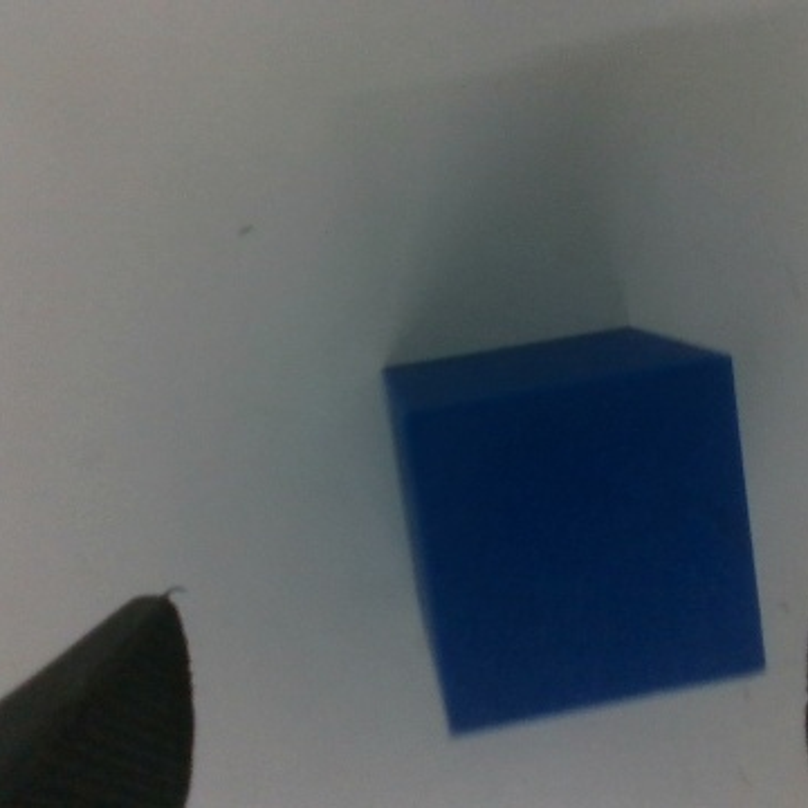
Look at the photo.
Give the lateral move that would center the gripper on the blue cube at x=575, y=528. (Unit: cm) 1.2 cm right.
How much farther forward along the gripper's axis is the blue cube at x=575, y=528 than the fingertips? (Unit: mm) 31 mm.
